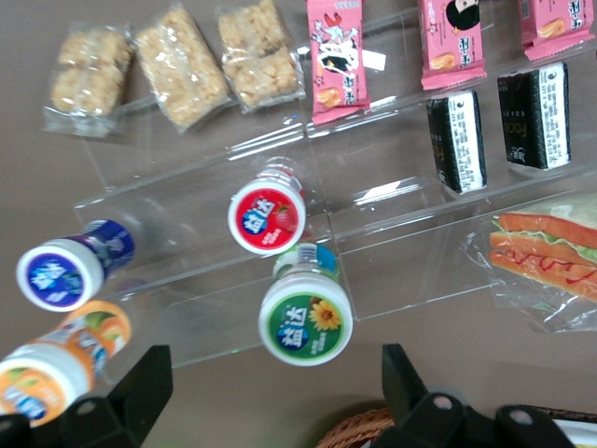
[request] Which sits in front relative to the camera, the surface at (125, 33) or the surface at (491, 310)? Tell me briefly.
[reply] The surface at (125, 33) is the nearer one.
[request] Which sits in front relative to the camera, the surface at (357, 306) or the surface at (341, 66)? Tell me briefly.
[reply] The surface at (341, 66) is the nearer one.
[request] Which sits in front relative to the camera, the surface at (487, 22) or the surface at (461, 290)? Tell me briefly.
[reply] The surface at (487, 22) is the nearer one.
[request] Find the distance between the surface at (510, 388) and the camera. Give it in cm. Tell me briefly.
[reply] Close to 49.2 cm.
